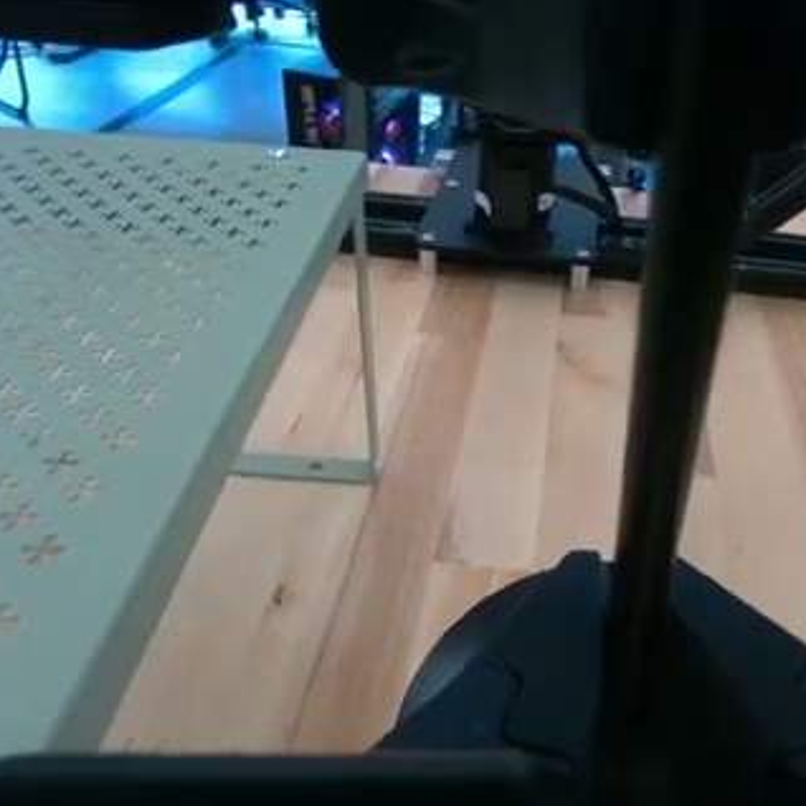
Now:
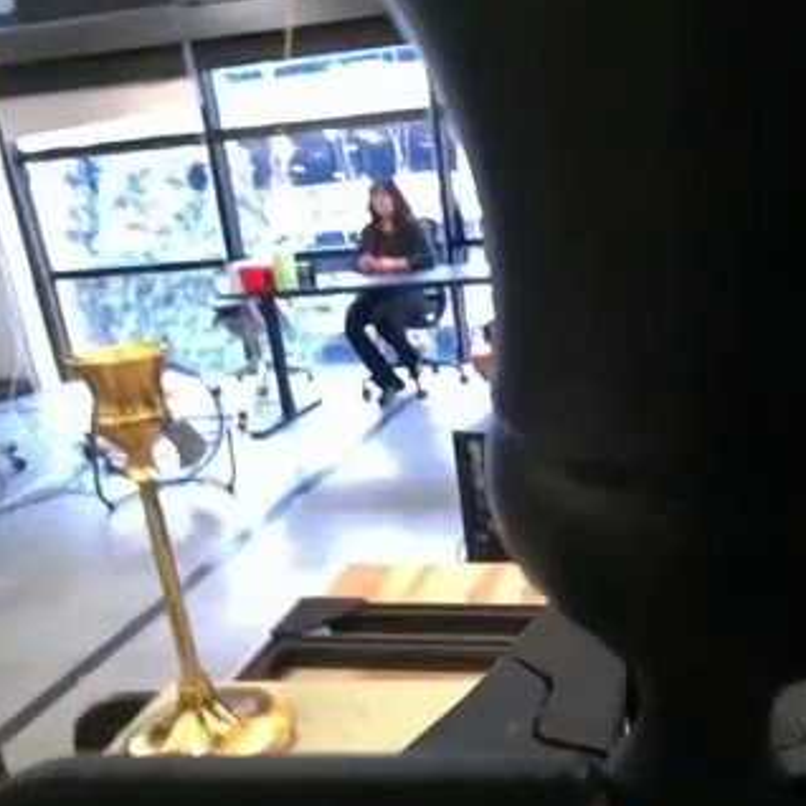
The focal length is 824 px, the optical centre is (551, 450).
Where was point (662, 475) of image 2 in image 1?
moved
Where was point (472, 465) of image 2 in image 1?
[305, 112]
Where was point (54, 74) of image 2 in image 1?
out of view
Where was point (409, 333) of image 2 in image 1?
out of view
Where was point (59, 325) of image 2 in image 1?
out of view
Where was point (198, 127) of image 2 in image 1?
out of view
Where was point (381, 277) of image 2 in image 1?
out of view
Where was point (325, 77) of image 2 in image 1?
out of view
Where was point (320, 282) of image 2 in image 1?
out of view
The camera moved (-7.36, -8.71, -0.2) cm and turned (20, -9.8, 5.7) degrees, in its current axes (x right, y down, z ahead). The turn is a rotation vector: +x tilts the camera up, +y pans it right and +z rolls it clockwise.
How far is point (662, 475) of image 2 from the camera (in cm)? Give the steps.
In image 1: it moved, so can't triangulate
Estimated depth ≈ 5.6 cm
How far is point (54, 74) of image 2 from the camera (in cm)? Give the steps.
In image 1: out of view, so can't triangulate
Estimated depth ≈ 457.6 cm
